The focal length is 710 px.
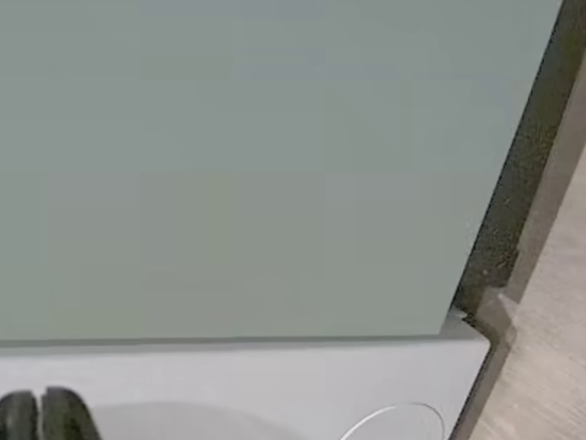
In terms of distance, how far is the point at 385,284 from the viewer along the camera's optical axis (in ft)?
1.884

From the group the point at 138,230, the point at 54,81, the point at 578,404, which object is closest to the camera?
the point at 54,81

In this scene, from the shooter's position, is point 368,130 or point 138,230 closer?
point 138,230

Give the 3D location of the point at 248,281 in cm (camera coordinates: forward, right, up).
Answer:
(51.8, -3.0, -4.3)

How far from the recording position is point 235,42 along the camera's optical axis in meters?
0.454

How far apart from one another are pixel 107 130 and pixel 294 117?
122mm

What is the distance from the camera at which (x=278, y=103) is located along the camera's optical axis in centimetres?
48.1

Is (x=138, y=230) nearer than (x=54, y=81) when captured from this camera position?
No

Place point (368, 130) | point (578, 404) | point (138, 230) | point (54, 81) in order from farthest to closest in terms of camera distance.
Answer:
point (578, 404)
point (368, 130)
point (138, 230)
point (54, 81)

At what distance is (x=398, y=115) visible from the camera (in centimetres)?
52.5

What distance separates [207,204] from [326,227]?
0.091 meters

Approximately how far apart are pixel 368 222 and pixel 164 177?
157 mm

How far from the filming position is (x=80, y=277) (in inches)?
17.98

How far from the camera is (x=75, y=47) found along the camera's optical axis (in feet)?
1.340

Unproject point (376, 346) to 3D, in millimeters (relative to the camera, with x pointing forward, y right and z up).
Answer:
(598, 63, -100)

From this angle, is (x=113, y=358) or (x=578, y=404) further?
(x=578, y=404)

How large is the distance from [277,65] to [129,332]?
19.7 centimetres

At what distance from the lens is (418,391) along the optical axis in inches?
25.02

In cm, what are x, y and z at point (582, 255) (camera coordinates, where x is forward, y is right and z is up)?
(62.6, 20.7, -3.1)

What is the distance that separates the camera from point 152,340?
504 mm

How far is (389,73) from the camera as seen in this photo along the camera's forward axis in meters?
0.511

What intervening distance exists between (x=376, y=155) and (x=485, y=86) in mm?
83

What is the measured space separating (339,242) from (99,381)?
0.642 ft
